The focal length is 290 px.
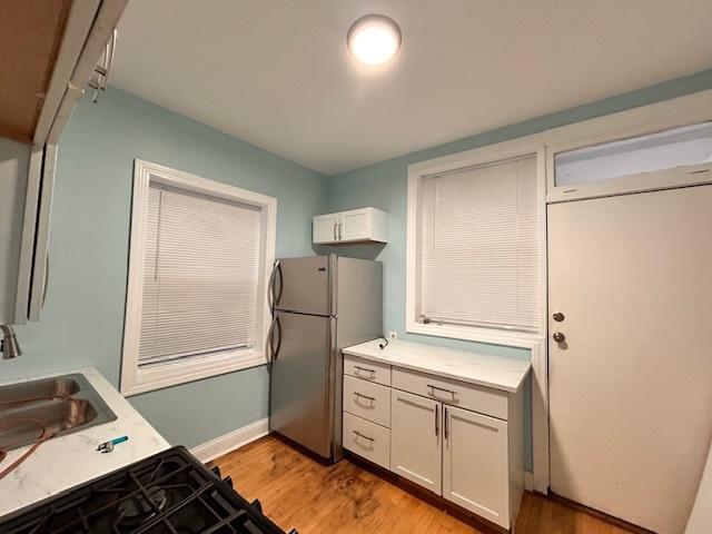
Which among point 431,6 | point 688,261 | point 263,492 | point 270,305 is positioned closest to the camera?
point 431,6

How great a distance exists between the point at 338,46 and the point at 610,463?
285 cm

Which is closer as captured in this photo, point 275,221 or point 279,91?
point 279,91

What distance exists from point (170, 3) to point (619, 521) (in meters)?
3.61

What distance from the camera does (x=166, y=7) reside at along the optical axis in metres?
1.29

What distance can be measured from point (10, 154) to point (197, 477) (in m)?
0.89

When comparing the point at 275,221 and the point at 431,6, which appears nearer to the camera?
the point at 431,6

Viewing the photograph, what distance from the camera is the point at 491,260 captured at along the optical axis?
7.45 ft

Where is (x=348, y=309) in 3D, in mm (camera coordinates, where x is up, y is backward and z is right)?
(-354, -2365, -60)

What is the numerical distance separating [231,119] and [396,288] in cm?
195

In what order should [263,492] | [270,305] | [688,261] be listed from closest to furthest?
1. [688,261]
2. [263,492]
3. [270,305]

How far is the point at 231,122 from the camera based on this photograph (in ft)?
7.31

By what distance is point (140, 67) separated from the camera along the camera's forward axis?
1662mm

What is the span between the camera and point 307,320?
2.37 meters

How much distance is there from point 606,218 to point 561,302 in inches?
23.1

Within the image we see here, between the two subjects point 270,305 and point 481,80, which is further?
point 270,305

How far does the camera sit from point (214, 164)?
2.30m

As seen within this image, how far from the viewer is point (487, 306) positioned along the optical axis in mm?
2281

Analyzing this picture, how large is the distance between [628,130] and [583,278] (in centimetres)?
94

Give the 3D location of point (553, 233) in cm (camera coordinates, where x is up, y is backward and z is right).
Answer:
(23, -196, 135)

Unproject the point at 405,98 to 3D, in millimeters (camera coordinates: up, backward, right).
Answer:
(1114, -1893, 327)

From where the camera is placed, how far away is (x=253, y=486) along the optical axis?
1931 millimetres

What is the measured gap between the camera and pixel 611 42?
1425mm
